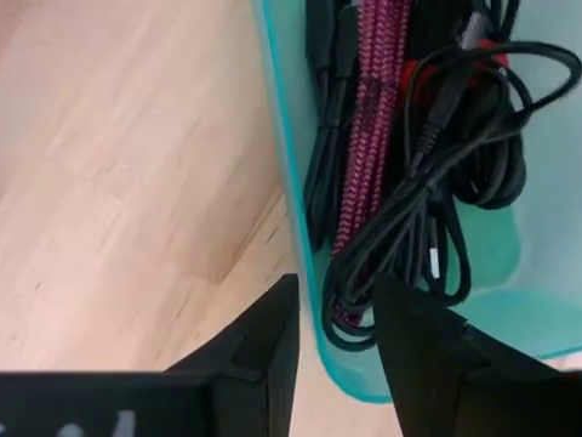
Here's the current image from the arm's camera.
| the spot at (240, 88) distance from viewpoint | 17.5 cm |
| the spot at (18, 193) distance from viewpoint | 16.2 cm |
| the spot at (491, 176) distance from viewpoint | 15.5 cm |
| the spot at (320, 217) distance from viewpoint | 15.0 cm |
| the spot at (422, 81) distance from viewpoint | 13.8 cm |
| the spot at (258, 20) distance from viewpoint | 17.4 cm |
